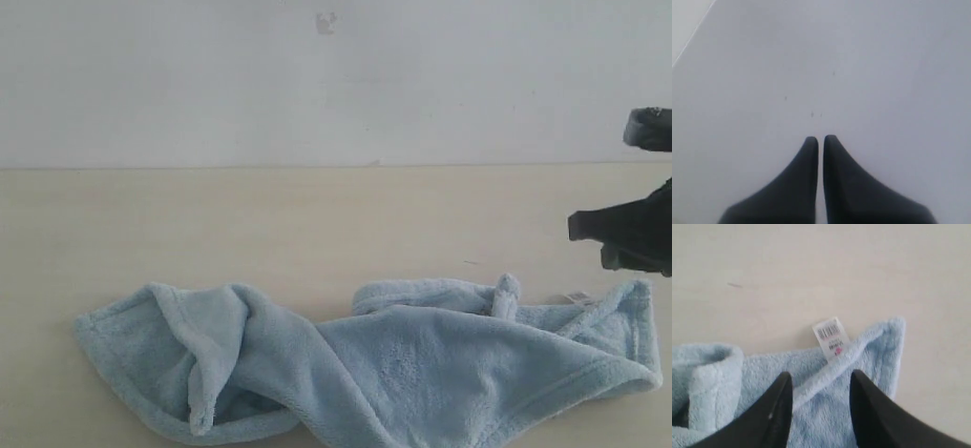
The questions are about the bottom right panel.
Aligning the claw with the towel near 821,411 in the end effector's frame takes 0.2 cm right and 7.8 cm down.
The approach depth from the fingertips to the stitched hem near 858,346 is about 10.4 cm.
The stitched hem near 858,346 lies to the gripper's right.
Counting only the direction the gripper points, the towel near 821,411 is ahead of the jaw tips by 7.3 cm.
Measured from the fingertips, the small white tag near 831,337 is 11.5 cm away.
